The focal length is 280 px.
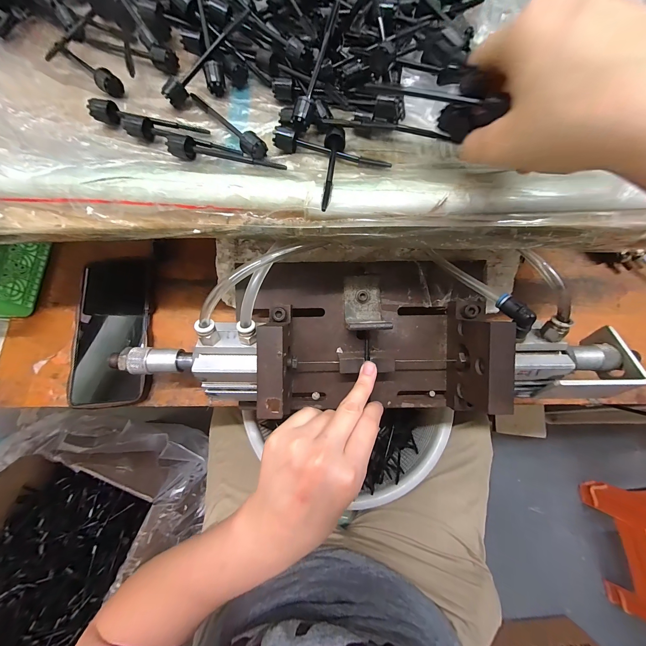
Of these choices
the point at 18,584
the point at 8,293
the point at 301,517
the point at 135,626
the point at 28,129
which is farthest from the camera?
the point at 18,584

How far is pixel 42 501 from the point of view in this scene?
575mm

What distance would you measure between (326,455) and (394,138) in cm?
23.8

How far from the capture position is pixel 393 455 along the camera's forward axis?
1.597ft

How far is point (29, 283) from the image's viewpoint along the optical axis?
313 millimetres

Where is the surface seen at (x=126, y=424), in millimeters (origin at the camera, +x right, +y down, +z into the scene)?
(-393, 203, 550)

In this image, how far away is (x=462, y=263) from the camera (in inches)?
10.87

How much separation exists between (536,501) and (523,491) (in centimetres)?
4.1

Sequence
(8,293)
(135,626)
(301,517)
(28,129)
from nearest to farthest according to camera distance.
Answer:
(301,517) < (28,129) < (135,626) < (8,293)

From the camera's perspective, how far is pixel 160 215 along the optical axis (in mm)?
191

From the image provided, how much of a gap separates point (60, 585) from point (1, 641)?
11.8 centimetres

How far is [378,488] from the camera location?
449 millimetres

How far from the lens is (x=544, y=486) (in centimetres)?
93.2

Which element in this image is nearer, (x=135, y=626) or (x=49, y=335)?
(x=135, y=626)

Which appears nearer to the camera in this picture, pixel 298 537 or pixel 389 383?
pixel 298 537

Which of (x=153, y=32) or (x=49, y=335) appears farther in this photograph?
(x=49, y=335)

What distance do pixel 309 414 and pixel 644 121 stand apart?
0.23 metres

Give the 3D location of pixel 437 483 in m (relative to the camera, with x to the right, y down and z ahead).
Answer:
(0.180, 0.253, 0.433)

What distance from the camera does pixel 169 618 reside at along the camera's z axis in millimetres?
219

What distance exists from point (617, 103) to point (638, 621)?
4.555ft

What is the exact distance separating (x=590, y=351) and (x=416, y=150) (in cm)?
22.8

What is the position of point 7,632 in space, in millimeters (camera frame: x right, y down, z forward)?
(-579, 570, 506)

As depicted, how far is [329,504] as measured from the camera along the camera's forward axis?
172 millimetres
